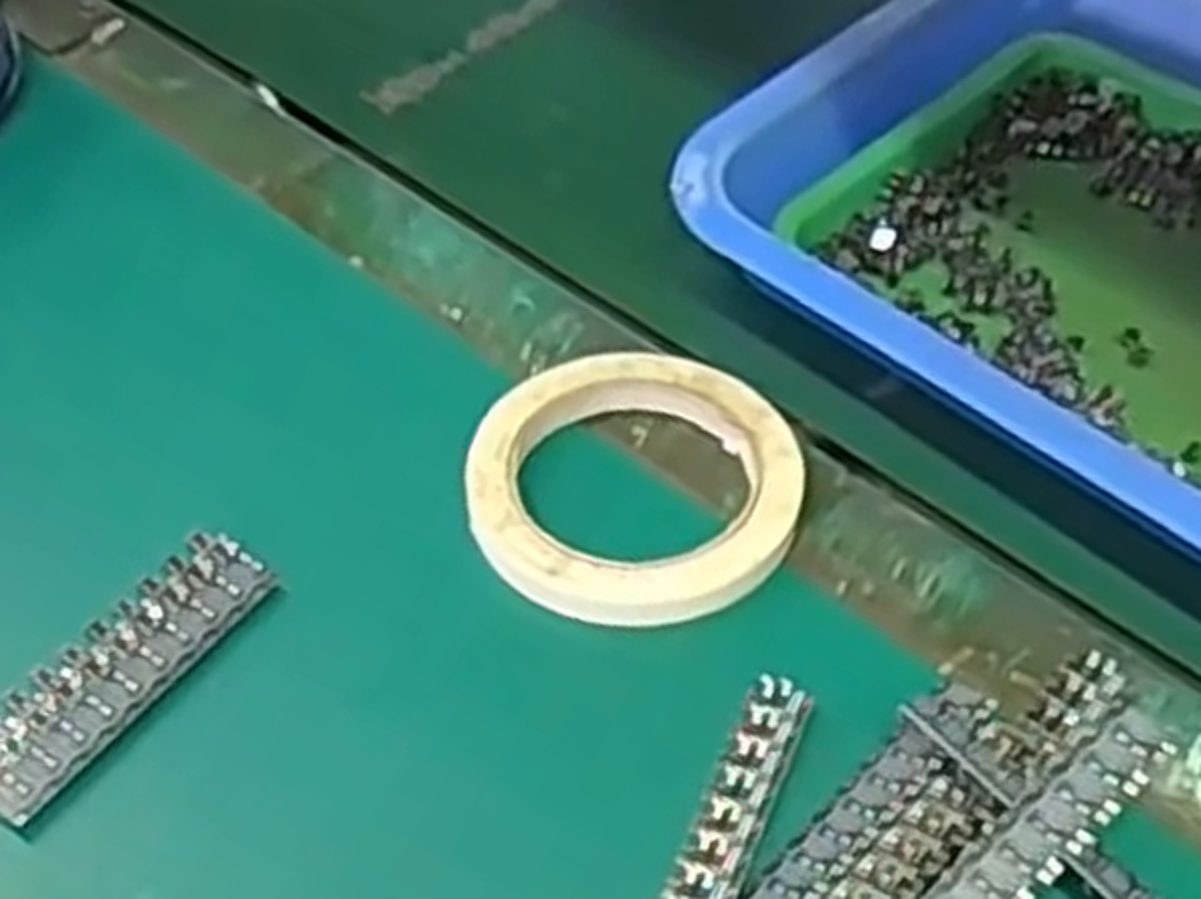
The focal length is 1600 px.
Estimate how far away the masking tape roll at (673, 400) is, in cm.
50.9
